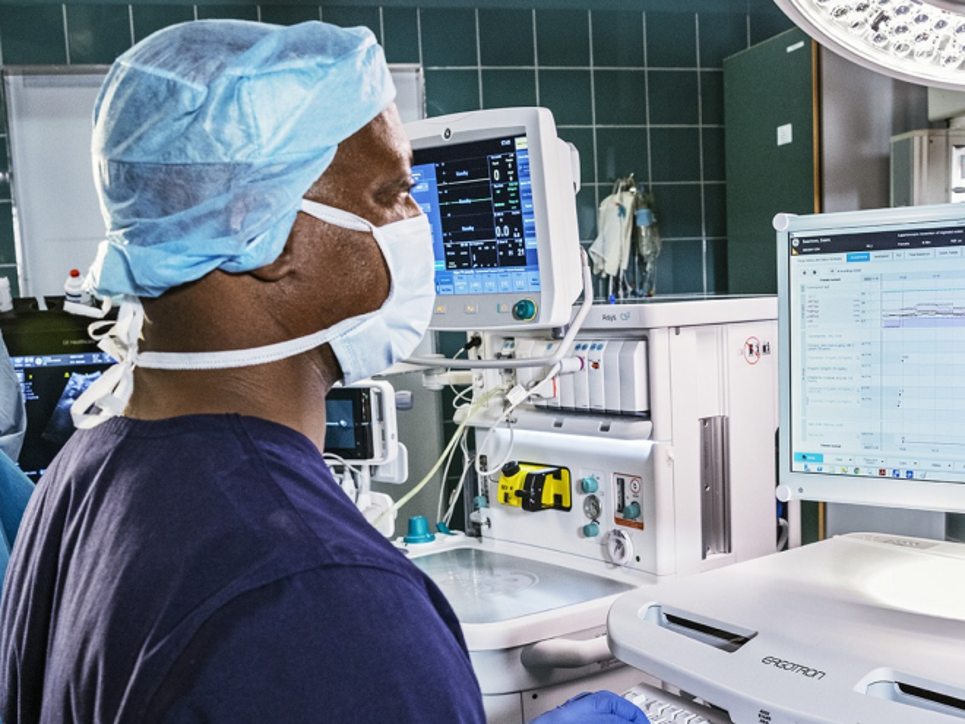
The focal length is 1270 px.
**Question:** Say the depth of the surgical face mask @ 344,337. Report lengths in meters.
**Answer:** 0.923 meters.

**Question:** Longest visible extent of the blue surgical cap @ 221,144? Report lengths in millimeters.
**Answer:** 252 millimeters.

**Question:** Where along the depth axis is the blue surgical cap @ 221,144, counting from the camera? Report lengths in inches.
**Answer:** 33.3 inches.

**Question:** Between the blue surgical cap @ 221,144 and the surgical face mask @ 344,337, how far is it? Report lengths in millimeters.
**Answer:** 162 millimeters.

